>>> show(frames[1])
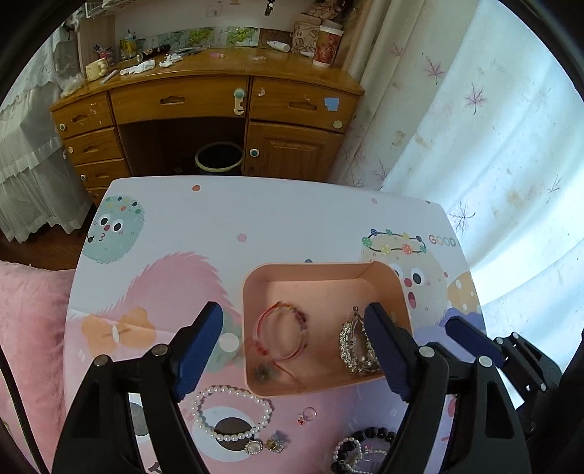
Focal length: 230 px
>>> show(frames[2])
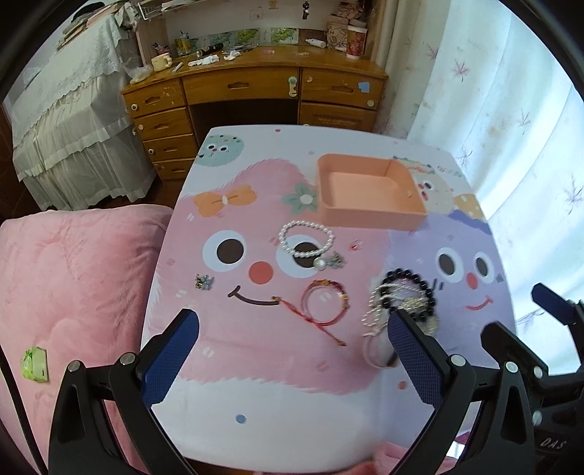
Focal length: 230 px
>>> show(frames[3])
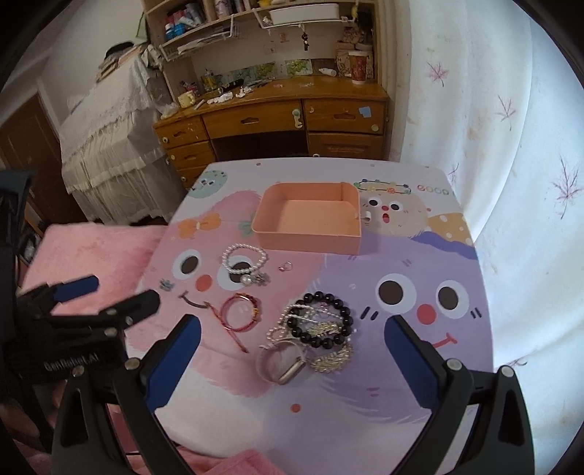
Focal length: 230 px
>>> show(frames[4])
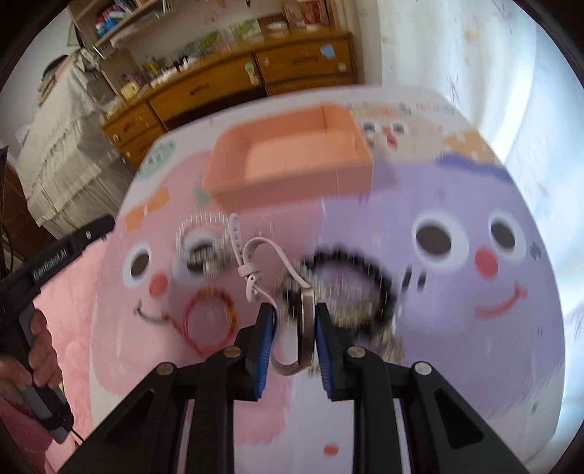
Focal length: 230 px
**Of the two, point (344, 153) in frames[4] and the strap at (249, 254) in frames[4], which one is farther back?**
Point (344, 153) in frames[4]

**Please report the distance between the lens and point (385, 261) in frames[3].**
~340 mm

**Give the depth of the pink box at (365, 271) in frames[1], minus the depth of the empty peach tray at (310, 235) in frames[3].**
-74 mm

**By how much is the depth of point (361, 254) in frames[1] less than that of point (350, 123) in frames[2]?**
551 mm

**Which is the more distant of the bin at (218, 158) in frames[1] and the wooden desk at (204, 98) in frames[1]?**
The bin

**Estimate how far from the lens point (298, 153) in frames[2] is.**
~433 mm

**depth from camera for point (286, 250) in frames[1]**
~285 mm

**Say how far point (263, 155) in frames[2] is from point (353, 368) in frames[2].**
~409 mm

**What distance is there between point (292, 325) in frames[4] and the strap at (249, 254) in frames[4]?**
~74 mm

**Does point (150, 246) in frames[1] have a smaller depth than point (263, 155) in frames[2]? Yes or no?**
Yes

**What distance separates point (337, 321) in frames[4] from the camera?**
~168 mm

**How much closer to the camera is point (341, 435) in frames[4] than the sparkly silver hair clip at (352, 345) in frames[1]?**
72 mm

